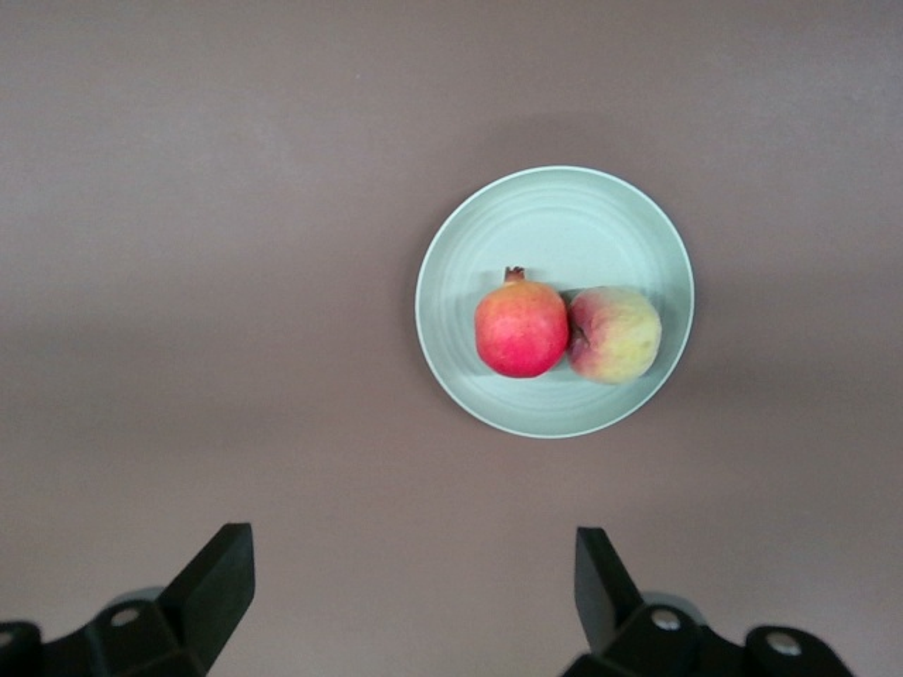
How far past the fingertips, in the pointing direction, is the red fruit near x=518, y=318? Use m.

It's 0.248 meters.

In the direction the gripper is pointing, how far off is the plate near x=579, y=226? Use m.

About 0.301 meters.

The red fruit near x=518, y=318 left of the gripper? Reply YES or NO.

NO.

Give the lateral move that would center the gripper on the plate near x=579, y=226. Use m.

0.116 meters right.

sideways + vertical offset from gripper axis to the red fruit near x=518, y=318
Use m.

Go 0.060 meters right and 0.048 meters up.

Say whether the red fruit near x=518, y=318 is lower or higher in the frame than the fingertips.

The red fruit near x=518, y=318 is higher in the frame.

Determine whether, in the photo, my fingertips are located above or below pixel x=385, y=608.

The fingertips appear above pixel x=385, y=608 in the photo.

